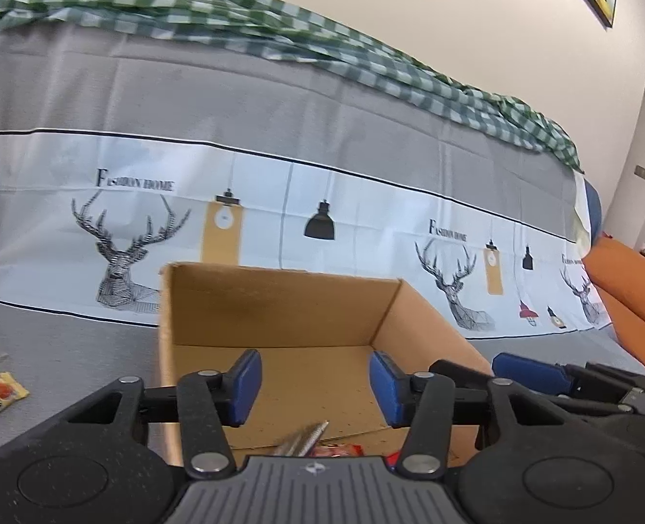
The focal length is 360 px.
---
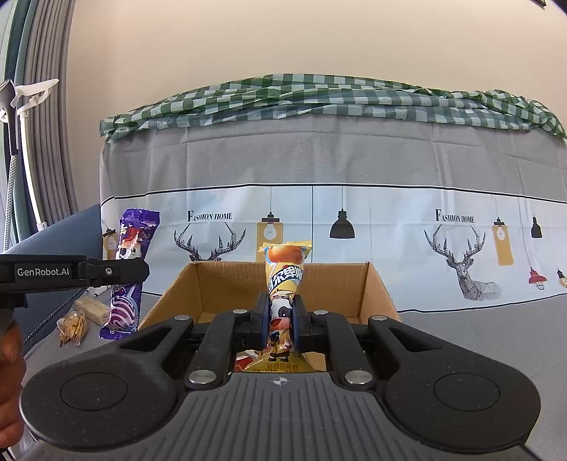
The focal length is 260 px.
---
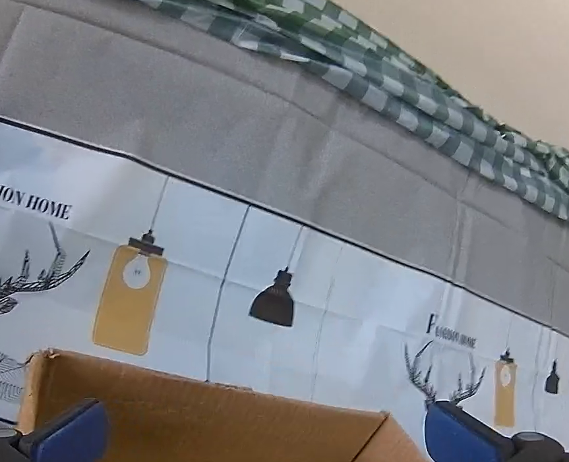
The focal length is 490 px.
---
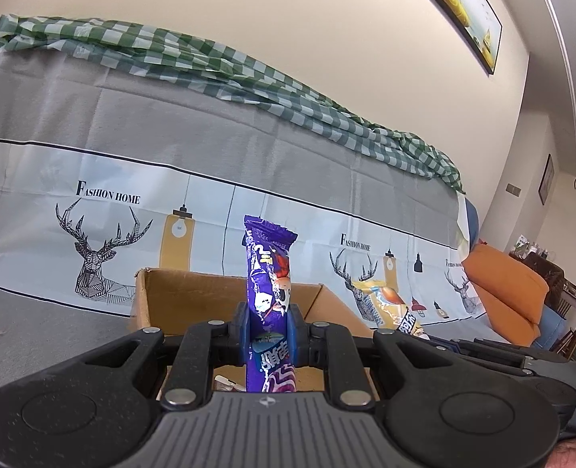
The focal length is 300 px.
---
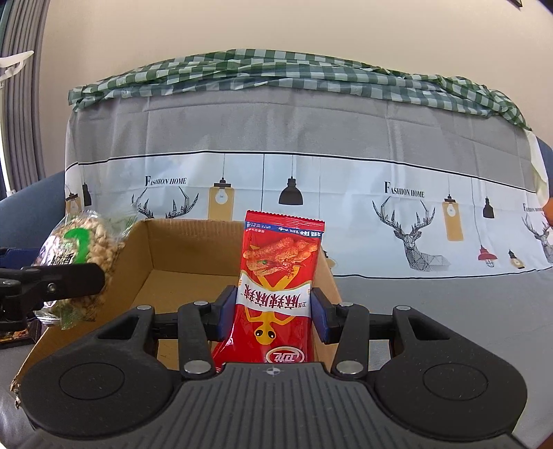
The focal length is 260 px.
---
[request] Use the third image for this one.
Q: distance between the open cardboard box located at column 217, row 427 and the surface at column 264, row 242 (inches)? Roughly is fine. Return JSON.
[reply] {"estimate_in": 11}
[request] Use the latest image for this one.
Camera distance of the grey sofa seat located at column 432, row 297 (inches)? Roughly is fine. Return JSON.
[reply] {"estimate_in": 17}
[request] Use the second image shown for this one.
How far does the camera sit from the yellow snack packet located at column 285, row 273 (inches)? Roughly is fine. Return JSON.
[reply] {"estimate_in": 6}
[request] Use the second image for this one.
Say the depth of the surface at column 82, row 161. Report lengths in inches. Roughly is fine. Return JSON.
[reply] {"estimate_in": 34}
